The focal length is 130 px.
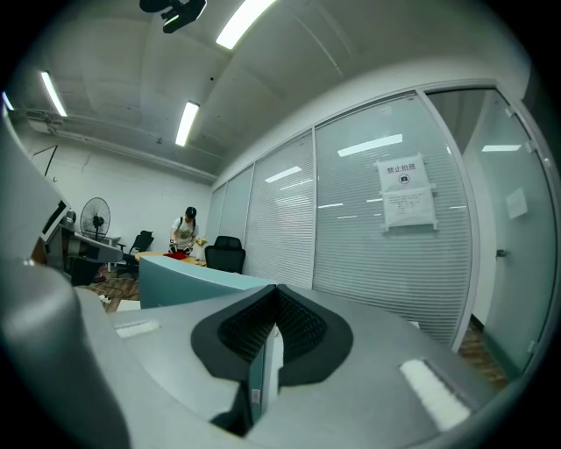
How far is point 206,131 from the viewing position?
2.599 meters

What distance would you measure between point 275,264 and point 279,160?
123.2cm

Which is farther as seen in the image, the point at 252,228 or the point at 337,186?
the point at 252,228

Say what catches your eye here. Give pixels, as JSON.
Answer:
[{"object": "box", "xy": [189, 279]}]

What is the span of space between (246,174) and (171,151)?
270.5 cm

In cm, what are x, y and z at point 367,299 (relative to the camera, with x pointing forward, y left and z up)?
(68.6, -57.1, -49.9)

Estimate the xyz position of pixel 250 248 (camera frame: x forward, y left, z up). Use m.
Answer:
(1.666, 0.363, -0.346)

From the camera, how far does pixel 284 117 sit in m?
1.667

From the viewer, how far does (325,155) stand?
109.2 cm

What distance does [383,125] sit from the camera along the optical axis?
0.733 metres

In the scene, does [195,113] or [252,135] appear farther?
[252,135]

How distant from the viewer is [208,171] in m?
3.527

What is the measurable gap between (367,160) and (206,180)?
401.7 cm

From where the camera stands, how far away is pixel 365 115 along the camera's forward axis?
844 mm

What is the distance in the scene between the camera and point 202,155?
10.469 ft

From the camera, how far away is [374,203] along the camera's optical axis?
76.4 centimetres

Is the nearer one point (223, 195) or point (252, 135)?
point (252, 135)

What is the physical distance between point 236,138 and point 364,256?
348.4cm
